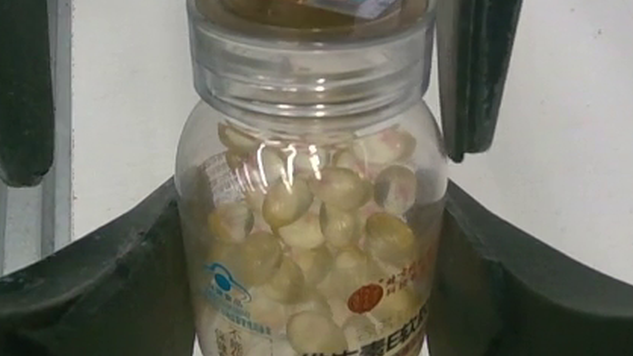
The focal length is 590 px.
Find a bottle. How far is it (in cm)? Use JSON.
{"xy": [311, 179], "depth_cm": 9.0}
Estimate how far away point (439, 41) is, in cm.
11.5
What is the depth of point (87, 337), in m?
0.067
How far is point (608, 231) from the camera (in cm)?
39.2
